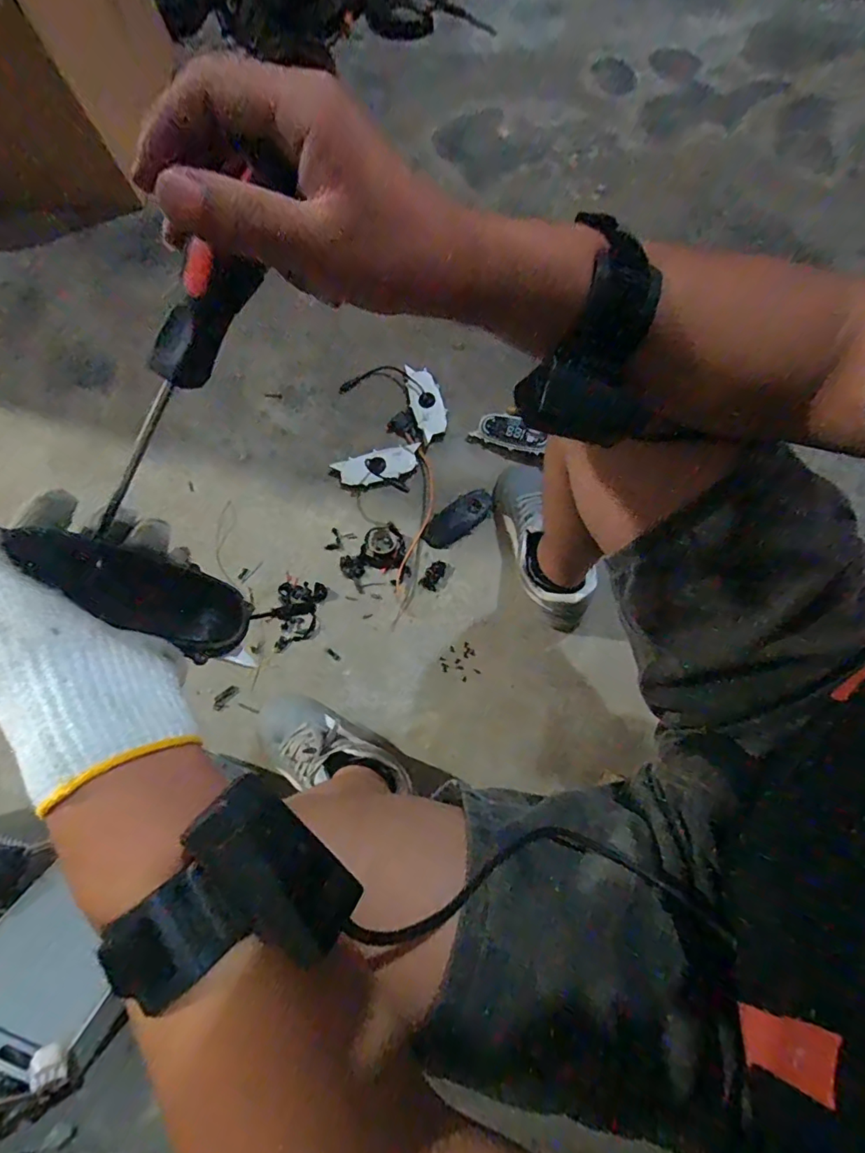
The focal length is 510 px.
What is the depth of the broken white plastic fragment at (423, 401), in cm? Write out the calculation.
Endpoints: (406, 365), (431, 443)
Real span ~ 14.3 cm
Span in pixels = sqrt((431 - 406)**2 + (443 - 365)**2) = 82 px
Depth = focal length * real span / span in pixels = 510 * 14.3 / 82 = 88.9 cm
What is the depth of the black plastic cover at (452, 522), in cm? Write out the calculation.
Endpoints: (426, 544), (491, 495)
Real span ~ 13.6 cm
Span in pixels = sqrt((491 - 426)**2 + (544 - 495)**2) = 81 px
Depth = focal length * real span / span in pixels = 510 * 13.6 / 81 = 85.6 cm
